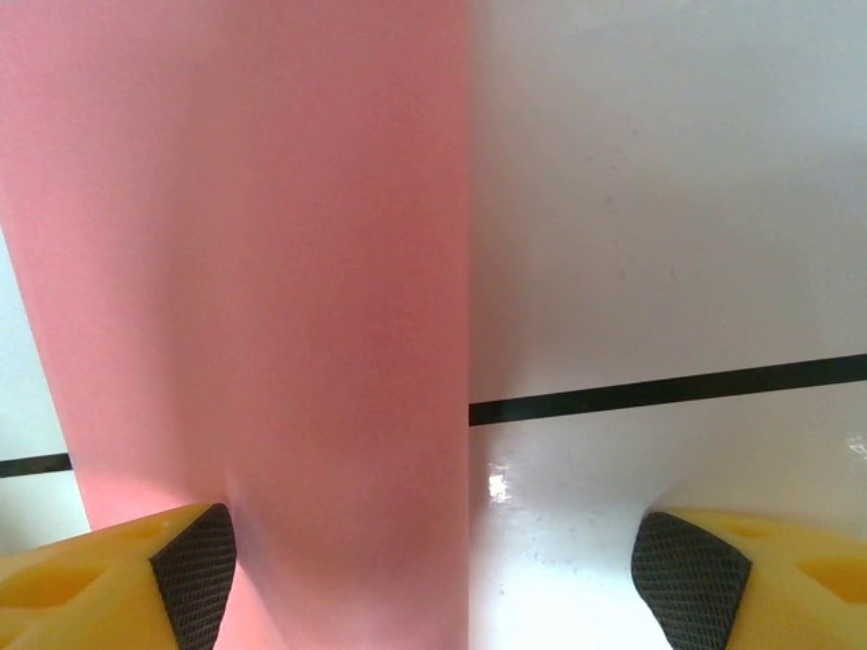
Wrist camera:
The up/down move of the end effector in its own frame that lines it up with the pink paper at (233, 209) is 53 millimetres up.
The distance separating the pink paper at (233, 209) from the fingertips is 63 millimetres.
